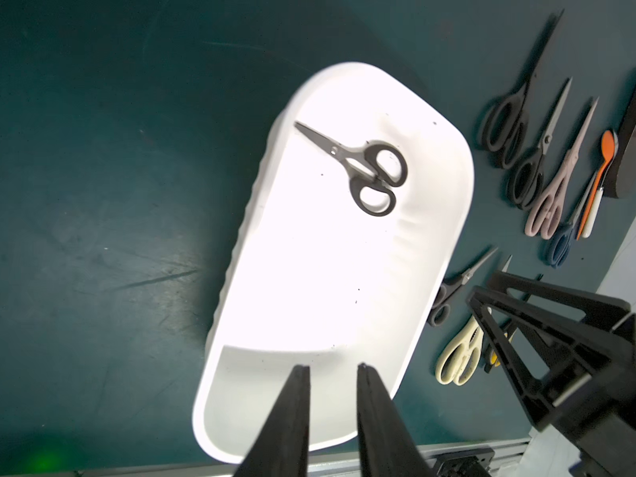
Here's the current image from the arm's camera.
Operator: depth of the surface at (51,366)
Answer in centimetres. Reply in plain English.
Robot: 17.8 cm.
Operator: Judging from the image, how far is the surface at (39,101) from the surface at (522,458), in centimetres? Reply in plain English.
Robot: 101.7 cm
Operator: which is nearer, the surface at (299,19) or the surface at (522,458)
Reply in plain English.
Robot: The surface at (299,19) is closest.
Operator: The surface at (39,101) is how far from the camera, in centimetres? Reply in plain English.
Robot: Close to 14.2 cm.
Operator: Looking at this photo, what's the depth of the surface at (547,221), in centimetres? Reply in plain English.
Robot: It's 37.6 cm away.
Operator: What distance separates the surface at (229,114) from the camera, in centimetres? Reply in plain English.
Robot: I'd say 17.7 cm.
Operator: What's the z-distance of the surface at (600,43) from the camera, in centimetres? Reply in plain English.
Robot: Depth: 33.0 cm.
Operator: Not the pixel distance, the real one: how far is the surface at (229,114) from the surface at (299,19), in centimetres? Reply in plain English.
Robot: Approximately 7.6 cm.
